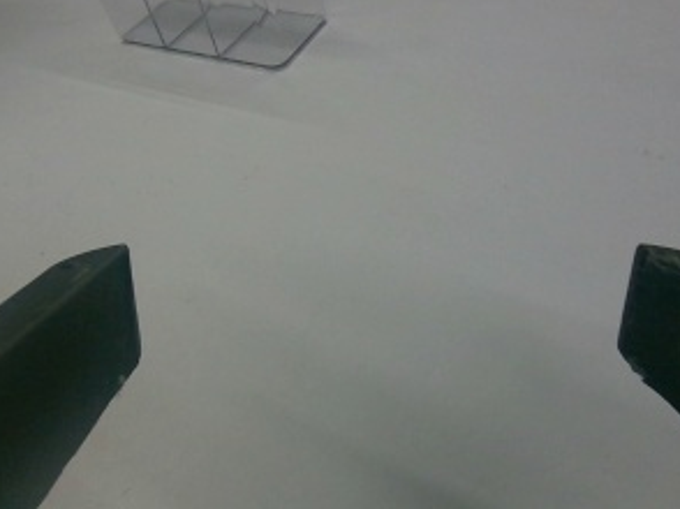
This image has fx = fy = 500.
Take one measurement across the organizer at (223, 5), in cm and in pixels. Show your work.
Real size ≈ 13.3 cm
Edge pixels: (107, 11), (322, 11)
Size in the image = 322 - 107 = 215 px
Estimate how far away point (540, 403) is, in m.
0.15
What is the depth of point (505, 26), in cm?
27.7
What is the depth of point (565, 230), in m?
0.19
